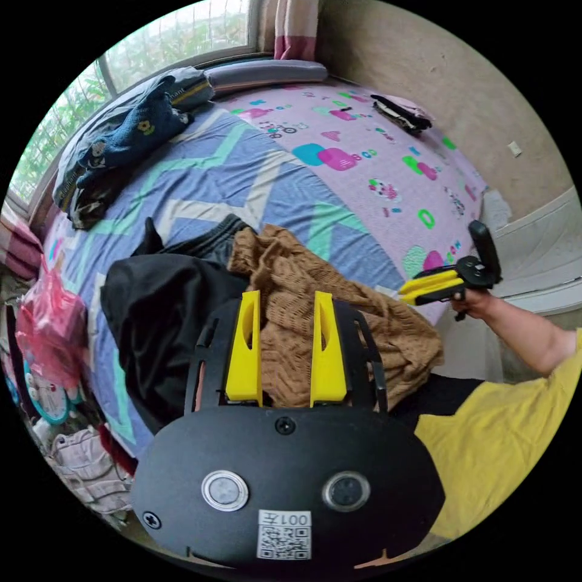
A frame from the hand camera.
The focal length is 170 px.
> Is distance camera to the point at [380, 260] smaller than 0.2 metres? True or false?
false
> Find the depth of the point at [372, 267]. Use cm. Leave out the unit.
39.6
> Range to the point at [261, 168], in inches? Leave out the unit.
17.1
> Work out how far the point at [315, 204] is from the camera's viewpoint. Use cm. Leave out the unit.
42.2
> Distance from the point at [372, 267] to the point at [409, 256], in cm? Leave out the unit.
20.6
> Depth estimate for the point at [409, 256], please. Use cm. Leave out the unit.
47.2
